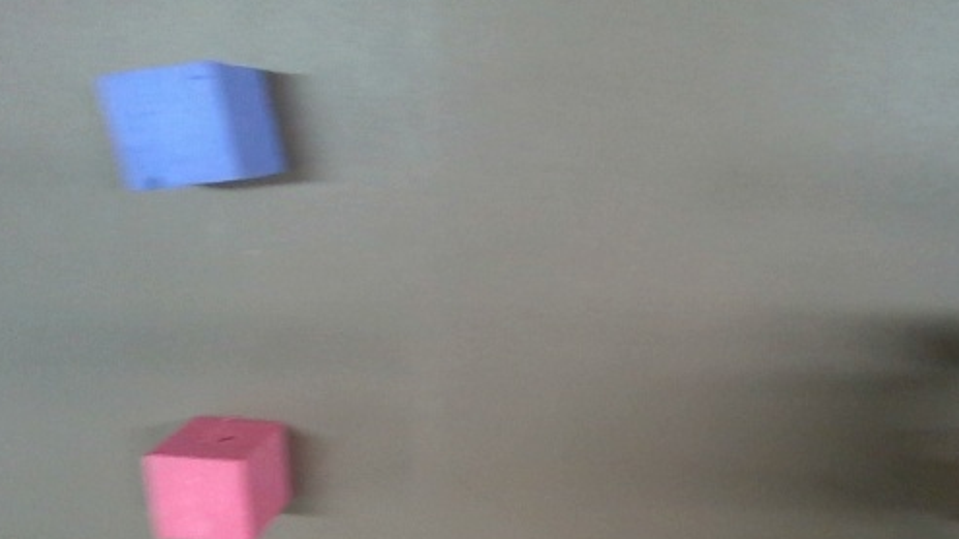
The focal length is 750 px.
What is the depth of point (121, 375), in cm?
49.5
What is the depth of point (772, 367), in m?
0.480
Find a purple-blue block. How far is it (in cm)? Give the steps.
Position in the image: (190, 125)
Opposite edges: (111, 135), (274, 113)
Size in pixels = sqrt((274 - 111)**2 + (135 - 113)**2) = 164 px
True size ~ 8.4 cm
Depth = focal length * true size / size in pixels = 750 * 8.4 / 164 = 38.4 cm
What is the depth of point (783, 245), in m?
0.455
